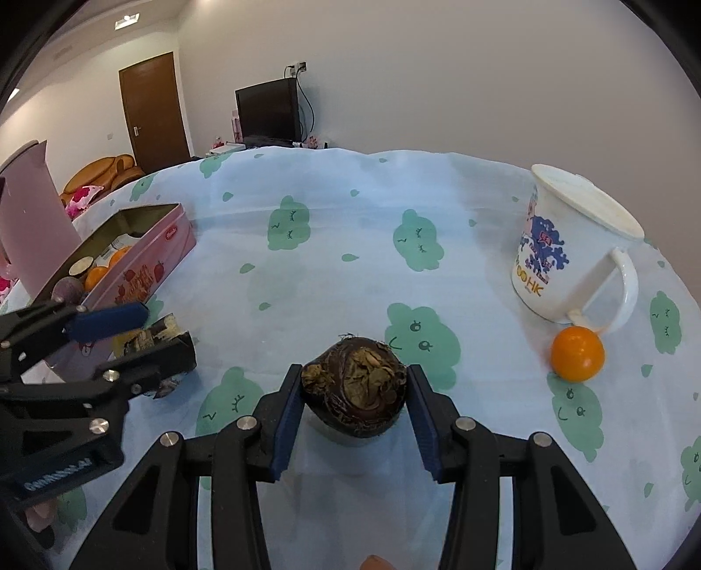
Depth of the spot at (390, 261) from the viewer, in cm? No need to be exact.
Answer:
21
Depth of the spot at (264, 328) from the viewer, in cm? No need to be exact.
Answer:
17
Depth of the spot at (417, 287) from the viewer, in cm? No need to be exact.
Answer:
19
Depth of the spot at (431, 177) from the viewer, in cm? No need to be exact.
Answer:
24
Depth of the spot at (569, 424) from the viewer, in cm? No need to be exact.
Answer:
11
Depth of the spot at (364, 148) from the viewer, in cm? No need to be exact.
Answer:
132
